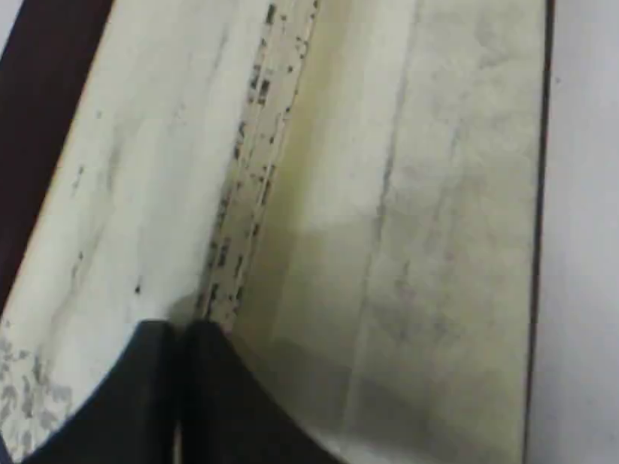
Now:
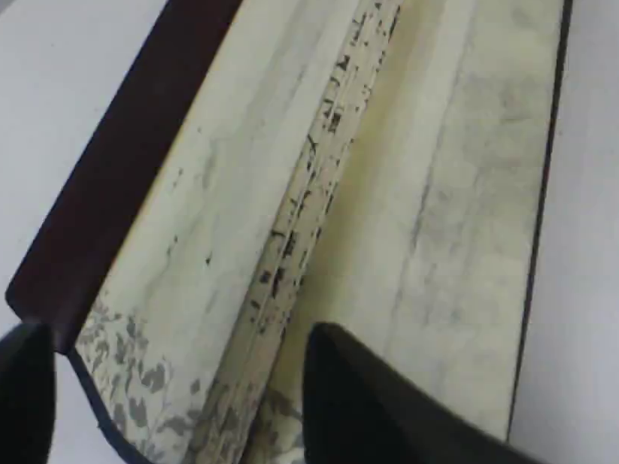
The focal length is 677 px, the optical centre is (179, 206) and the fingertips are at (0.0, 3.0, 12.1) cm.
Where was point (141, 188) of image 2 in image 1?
[37, 192]
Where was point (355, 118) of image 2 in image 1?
[289, 81]
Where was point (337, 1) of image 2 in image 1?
out of view
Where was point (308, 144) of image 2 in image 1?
[240, 126]
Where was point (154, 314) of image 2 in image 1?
[62, 353]
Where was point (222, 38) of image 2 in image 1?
[111, 4]
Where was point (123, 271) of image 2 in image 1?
[25, 297]
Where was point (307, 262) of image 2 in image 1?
[244, 270]
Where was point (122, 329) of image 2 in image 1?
[28, 372]
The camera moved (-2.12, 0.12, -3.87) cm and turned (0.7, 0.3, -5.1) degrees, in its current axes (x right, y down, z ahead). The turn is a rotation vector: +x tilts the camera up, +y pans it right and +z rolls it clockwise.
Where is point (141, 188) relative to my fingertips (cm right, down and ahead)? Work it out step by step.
Match in image 1: (37, 192)
Lens distortion: small
Without the rotation = (37, 192) rotated by (-0.7, -0.3, 5.1) degrees = (35, 188)
Disparity in x = 35 - 141 = -106 px
Pixels from centre = 35 - 179 = -144 px
Depth = (focal length × move right - pixels from centre × move ahead) / disparity = (677 × (-2.12) - (-144) × (-3.87)) / (-106) = (-1435.24 - 557.28) / (-106) = -1992.52 / (-106) = 18.8 cm
Right of the camera = (x - centre x) × depth / focal length = (141 - 179) × 18.8 / 677 = -1.1 cm
Down from the camera = (y - centre y) × depth / focal length = (188 - 206) × 18.8 / 677 = -0.5 cm
Offset = (right, down, depth) - fingertips = (-1.1, -0.5, 18.8) - (0.0, 3.0, 12.1) = (-1.1, -3.5, 6.7) cm
Is that point where the fingertips would close? no
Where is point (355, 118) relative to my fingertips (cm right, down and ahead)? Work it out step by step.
Match in image 1: (289, 81)
Lens distortion: small
Without the rotation = (289, 81) rotated by (-0.7, -0.3, 5.1) degrees = (295, 100)
Disparity in x = 295 - 355 = -60 px
Pixels from centre = 295 - 179 = 116 px
Depth = (focal length × move right - pixels from centre × move ahead) / disparity = (677 × (-2.12) - 116 × (-3.87)) / (-60) = (-1435.24 - (-448.92)) / (-60) = -986.32 / (-60) = 16.4 cm
Right of the camera = (x - centre x) × depth / focal length = (355 - 179) × 16.4 / 677 = 4.3 cm
Down from the camera = (y - centre y) × depth / focal length = (118 - 206) × 16.4 / 677 = -2.1 cm
Offset = (right, down, depth) - fingertips = (4.3, -2.1, 16.4) - (0.0, 3.0, 12.1) = (4.3, -5.1, 4.3) cm
Is that point where the fingertips would close? no
